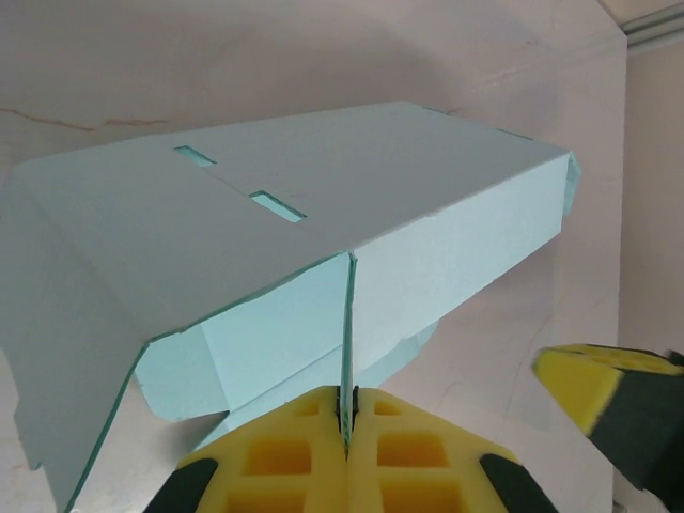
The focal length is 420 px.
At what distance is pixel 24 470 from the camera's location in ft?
0.515

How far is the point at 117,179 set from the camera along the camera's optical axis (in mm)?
134

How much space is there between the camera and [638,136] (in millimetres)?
638

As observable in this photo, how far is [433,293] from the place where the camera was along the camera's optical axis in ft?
0.447

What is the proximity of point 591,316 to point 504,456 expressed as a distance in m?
0.552

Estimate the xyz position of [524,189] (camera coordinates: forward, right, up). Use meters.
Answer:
(0.167, 0.072, 0.026)

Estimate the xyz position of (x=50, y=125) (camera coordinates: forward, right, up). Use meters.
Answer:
(0.160, -0.112, 0.050)

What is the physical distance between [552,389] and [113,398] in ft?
0.680

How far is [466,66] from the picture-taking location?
340 mm

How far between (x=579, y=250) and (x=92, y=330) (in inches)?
20.91

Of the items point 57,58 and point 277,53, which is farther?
point 277,53

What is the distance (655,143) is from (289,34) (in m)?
0.637

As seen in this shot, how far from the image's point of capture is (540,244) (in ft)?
0.626

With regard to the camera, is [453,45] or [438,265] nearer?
[438,265]

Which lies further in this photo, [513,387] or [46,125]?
[513,387]

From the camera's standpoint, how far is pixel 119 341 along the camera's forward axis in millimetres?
84

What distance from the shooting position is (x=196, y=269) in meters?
0.095

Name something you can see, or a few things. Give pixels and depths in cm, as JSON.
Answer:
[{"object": "paper box", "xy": [321, 203], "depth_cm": 12.7}]
